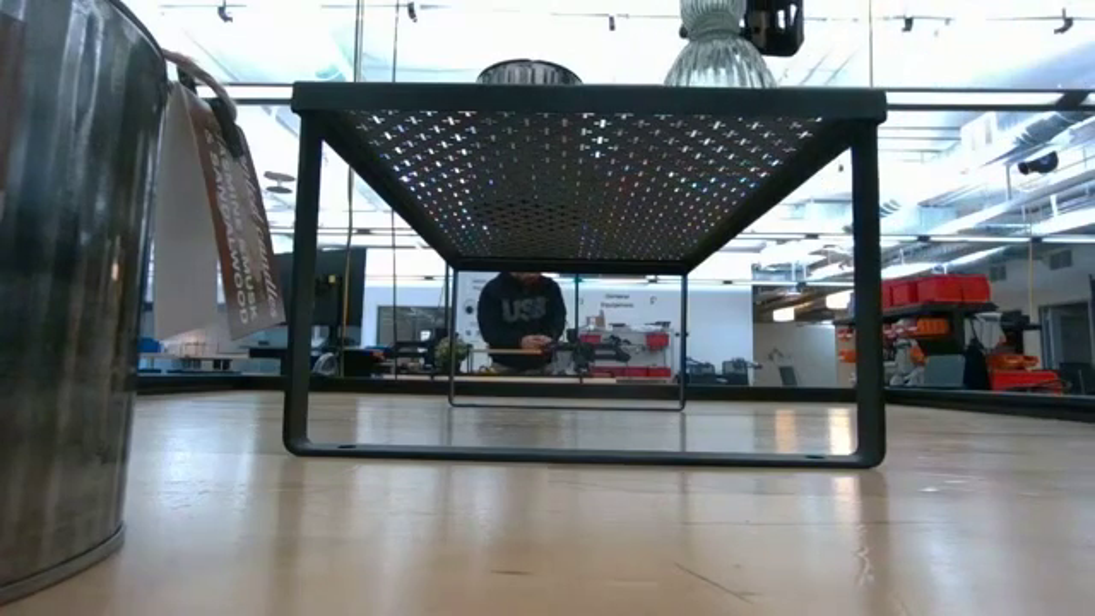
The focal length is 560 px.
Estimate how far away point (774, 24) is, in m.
0.395
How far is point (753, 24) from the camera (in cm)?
39.1
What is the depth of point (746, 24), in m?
0.408
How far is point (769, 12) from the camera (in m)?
0.390
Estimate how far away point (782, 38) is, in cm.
39.6
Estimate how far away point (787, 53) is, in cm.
38.8
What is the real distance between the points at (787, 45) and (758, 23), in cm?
2.6
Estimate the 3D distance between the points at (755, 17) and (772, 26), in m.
0.020
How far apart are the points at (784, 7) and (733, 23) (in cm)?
4.1
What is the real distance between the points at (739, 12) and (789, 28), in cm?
4.7
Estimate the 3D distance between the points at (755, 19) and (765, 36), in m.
0.019
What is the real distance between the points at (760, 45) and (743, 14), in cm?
2.7
